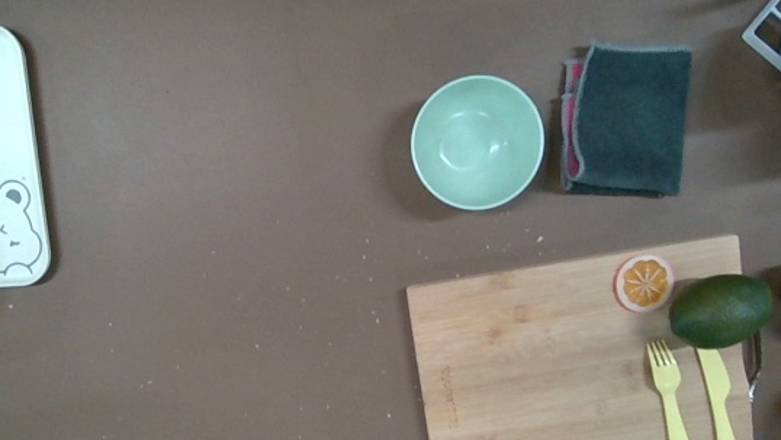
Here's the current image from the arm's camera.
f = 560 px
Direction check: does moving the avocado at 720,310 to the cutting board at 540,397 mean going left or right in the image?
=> left
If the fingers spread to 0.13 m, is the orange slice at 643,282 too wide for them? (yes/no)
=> no
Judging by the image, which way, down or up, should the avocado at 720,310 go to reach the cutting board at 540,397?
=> down
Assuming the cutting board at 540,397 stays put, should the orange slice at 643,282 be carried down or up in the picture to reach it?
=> down
